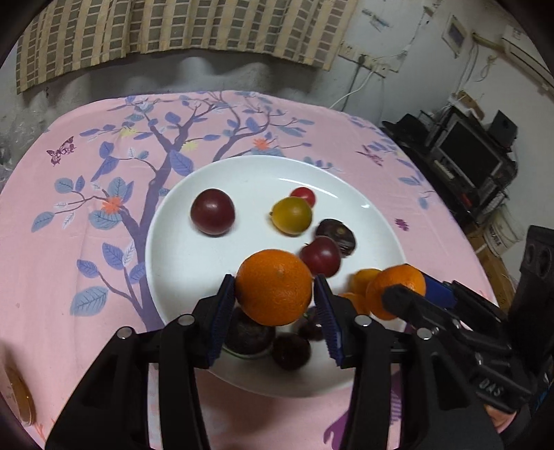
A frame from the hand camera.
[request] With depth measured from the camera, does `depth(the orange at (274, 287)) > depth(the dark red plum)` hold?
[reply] no
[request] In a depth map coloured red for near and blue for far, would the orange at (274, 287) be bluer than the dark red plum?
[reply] no
